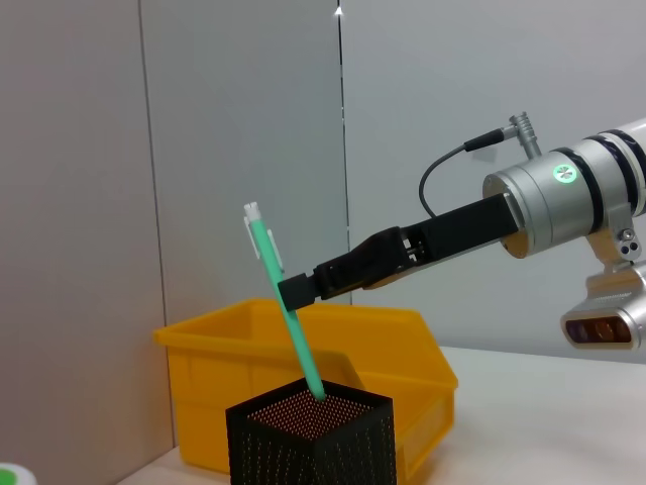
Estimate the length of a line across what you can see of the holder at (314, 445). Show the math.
Actual size ≈ 9.6 cm
Edges: (227, 431), (394, 431)
Apparent size = 394 - 227 = 167 px
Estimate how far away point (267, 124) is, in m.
0.726
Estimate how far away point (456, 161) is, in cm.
84.3
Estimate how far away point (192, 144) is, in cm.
60.2
